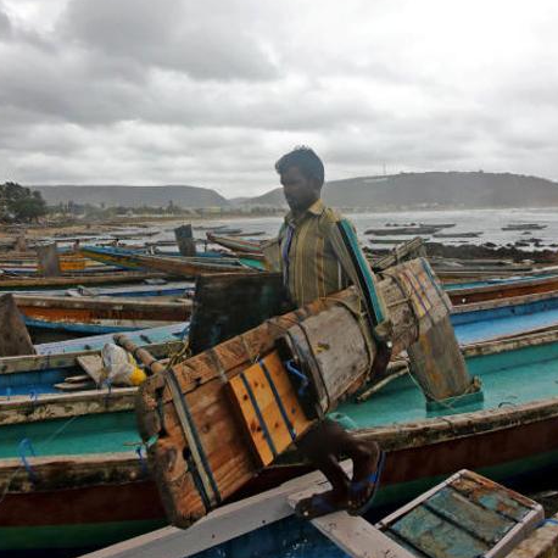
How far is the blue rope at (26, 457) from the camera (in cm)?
310.4
